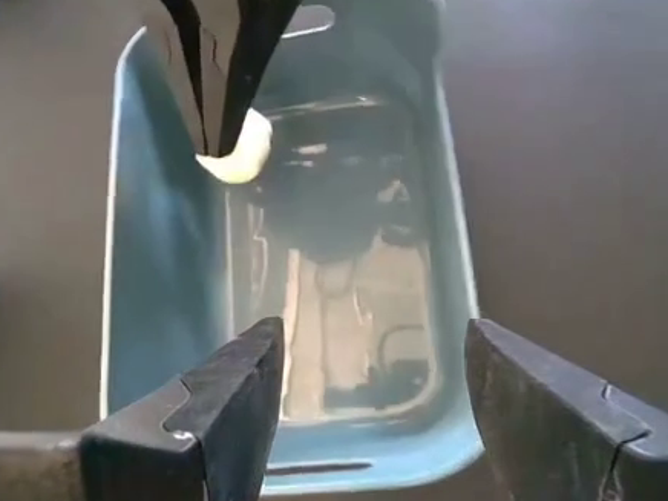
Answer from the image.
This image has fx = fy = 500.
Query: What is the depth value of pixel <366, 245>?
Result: Approximately 258 mm
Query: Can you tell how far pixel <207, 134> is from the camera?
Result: Approximately 197 mm
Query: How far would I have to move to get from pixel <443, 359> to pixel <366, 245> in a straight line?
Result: Approximately 68 mm
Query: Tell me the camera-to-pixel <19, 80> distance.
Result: Approximately 331 mm
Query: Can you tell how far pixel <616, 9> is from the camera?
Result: Approximately 272 mm
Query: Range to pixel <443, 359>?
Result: Approximately 234 mm
